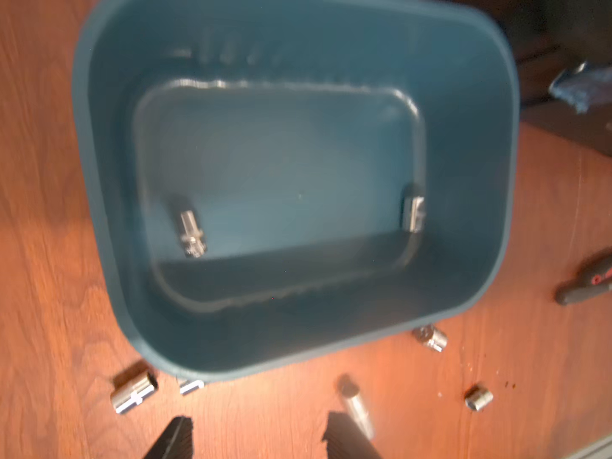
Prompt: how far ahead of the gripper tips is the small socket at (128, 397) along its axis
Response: It's 6.0 centimeters.

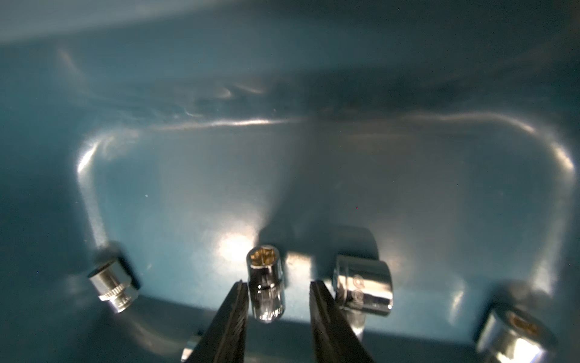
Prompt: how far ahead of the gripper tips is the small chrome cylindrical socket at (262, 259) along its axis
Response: It's 0.7 centimeters.

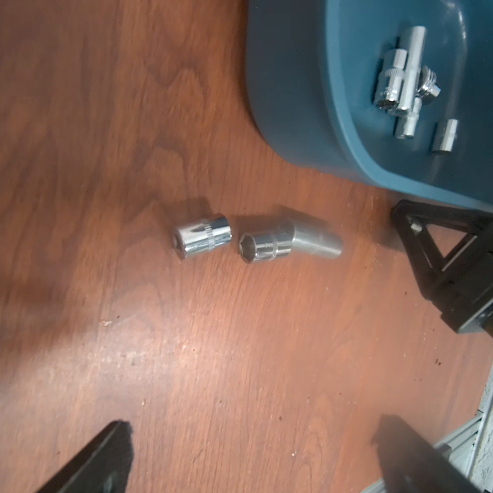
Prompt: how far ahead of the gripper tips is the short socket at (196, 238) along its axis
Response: It's 5.9 centimeters.

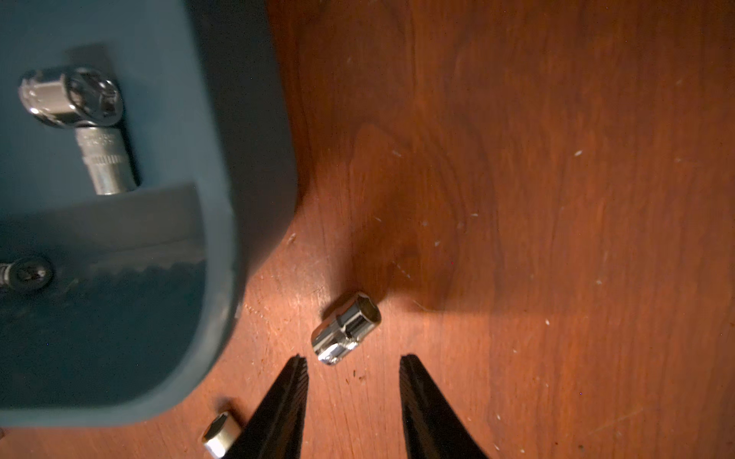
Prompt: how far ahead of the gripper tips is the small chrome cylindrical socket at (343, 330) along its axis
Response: It's 1.3 centimeters.

